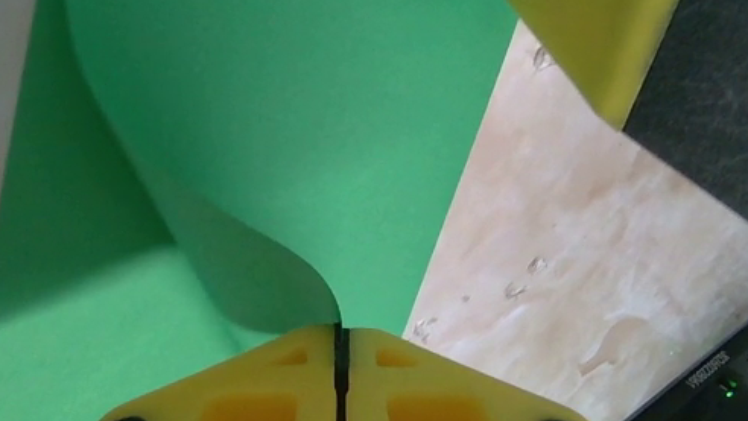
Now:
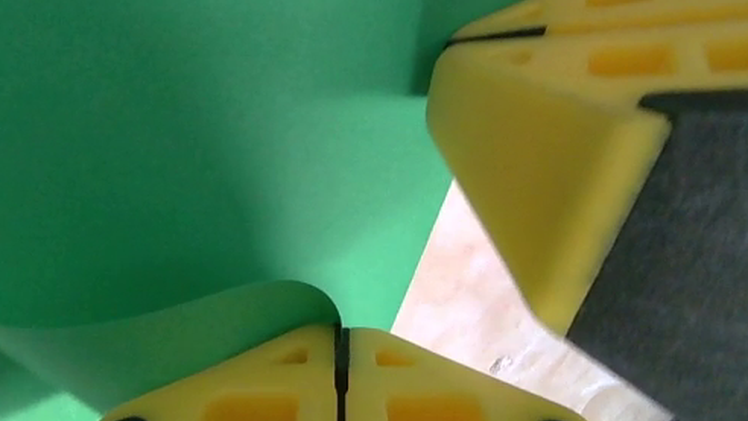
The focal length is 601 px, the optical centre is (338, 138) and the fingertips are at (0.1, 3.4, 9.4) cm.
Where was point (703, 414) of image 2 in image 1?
[736, 190]
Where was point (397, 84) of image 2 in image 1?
out of view
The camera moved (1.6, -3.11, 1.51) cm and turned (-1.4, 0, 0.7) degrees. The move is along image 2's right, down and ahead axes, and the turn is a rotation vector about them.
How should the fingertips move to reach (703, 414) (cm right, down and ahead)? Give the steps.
In image 1: (736, 190)
Lens distortion: small
Without the rotation = (736, 190) rotated by (1.4, 0, -0.7) degrees = (736, 170)
Shift in y = 170 - 414 = -244 px
Pixels from centre = 170 - 138 = 32 px
Depth = (focal length * move down - pixels from centre * move ahead) / shift = (601 * (-3.11) - 32 * 1.51) / (-244) = (-1869.11 - 48.32) / (-244) = -1917.43 / (-244) = 7.9 cm
Right of the camera = (x - centre x) * depth / focal length = (703 - 338) * 7.9 / 601 = 4.8 cm
Down from the camera = (y - centre y) * depth / focal length = (414 - 138) * 7.9 / 601 = 3.6 cm
Offset = (right, down, depth) - fingertips = (4.8, 3.6, 7.9) - (0.1, 3.4, 9.4) = (4.7, 0.2, -1.5) cm
Would closing now pinch that exact spot? maybe
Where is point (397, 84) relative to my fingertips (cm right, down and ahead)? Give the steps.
In image 1: out of view, so can't triangulate
Estimated depth: about 10.1 cm
Right of the camera = (x - centre x) * depth / focal length = (397 - 338) * 10.1 / 601 = 1.0 cm
Down from the camera = (y - centre y) * depth / focal length = (84 - 138) * 10.1 / 601 = -0.9 cm
Offset = (right, down, depth) - fingertips = (1.0, -0.9, 10.1) - (0.1, 3.4, 9.4) = (0.9, -4.3, 0.7) cm
Would closing now pinch that exact spot? no
